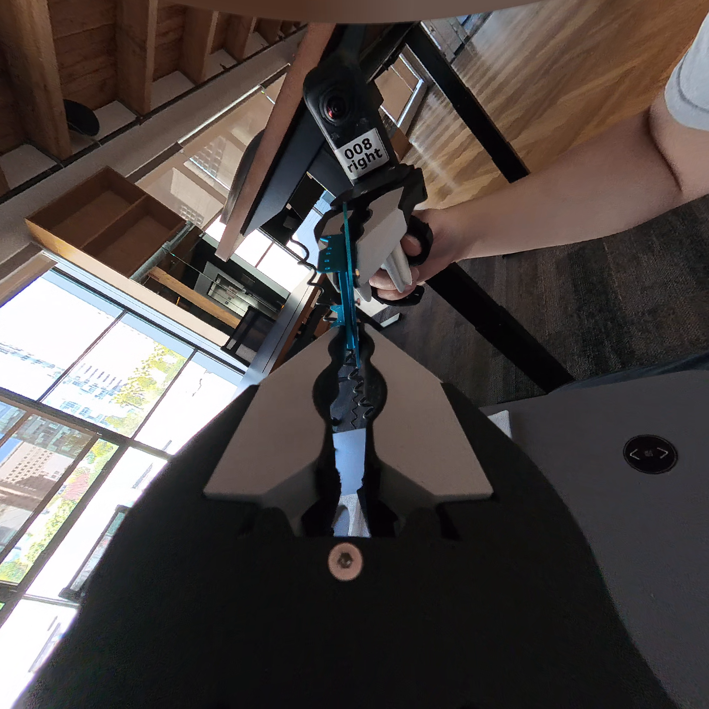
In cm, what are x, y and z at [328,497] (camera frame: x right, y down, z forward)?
(-4.9, 27.4, 56.8)

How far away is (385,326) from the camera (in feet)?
8.223

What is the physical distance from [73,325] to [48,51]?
2.170 meters

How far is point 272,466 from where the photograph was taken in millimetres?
70

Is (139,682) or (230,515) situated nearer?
(139,682)

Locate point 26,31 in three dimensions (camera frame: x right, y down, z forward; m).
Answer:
(-2.336, -2.304, 2.120)

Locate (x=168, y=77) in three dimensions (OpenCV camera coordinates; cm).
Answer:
(-251.6, -375.8, 403.3)

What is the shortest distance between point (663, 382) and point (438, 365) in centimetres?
144.4

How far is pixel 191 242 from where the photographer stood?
3.777 meters

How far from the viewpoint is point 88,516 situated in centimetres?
261.9

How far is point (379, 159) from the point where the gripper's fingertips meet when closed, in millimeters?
186

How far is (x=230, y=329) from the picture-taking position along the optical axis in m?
4.099

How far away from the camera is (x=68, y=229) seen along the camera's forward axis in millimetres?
2869

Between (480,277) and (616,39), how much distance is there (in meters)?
2.078

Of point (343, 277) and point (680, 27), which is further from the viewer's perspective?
point (680, 27)

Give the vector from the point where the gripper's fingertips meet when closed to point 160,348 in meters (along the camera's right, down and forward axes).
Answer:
(-2.189, -0.054, 3.203)

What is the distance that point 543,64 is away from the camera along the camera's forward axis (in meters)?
2.948

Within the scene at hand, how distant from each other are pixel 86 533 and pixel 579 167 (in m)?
3.845

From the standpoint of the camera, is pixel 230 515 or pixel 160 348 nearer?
pixel 230 515

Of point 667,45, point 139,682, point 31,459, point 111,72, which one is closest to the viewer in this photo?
point 139,682

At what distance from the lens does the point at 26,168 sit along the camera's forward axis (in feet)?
9.193

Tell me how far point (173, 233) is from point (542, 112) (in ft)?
11.944

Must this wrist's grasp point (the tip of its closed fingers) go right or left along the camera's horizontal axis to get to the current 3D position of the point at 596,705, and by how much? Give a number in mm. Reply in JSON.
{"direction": "right", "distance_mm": 31}

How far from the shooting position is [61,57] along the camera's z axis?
2663 mm

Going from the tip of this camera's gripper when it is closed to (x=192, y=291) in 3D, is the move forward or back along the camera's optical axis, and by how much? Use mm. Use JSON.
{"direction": "forward", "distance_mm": 3759}

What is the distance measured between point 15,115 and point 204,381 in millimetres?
2864

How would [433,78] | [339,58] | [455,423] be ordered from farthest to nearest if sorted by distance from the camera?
[433,78]
[339,58]
[455,423]
